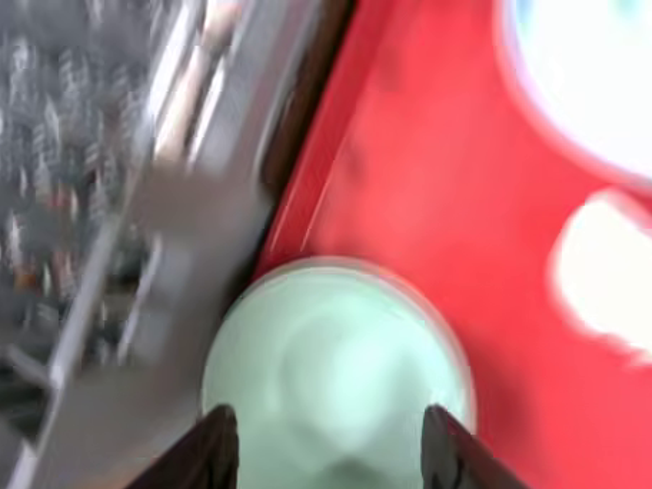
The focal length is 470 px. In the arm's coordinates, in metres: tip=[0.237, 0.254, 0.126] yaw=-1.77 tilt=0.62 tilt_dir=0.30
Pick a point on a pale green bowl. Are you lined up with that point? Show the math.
Pale green bowl: at (333, 365)
Spot straight below the gripper: (422, 356)
Error right in the picture: about -0.047 m
Error up in the picture: about -0.006 m
Picture right, in the arm's axes = (cos(yaw), sin(yaw)) = (cos(-1.77), sin(-1.77)) = (-0.198, -0.980)
Picture up, in the arm's axes = (-sin(yaw), cos(yaw)) = (0.980, -0.198)
Move = error right * picture right + error up * picture up = -0.047 * (-0.198, -0.980) + (-0.006) * (0.980, -0.198) = (0.003, 0.047) m
Target = tip + move = (0.237, 0.254) + (0.003, 0.047) = (0.240, 0.301) m
Length of the move = sqrt(0.003^2 + 0.047^2) = 0.047 m
Lined up (within 0.02 m)? 0.047 >= 0.02, so no
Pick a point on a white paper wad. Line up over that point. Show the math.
White paper wad: at (649, 293)
Spot straight below the gripper: (422, 356)
Error right in the picture: about 0.088 m
Error up in the picture: about 0.029 m
Picture right, in the arm's axes = (cos(yaw), sin(yaw)) = (cos(-1.77), sin(-1.77)) = (-0.198, -0.980)
Picture up, in the arm's axes = (-sin(yaw), cos(yaw)) = (0.980, -0.198)
Move = error right * picture right + error up * picture up = 0.088 * (-0.198, -0.980) + 0.029 * (0.980, -0.198) = (0.011, -0.092) m
Target = tip + move = (0.237, 0.254) + (0.011, -0.092) = (0.248, 0.162) m
Length of the move = sqrt(0.011^2 + (-0.092)^2) = 0.093 m
Lined up before moving (within 0.02 m)? 0.093 >= 0.02, so no
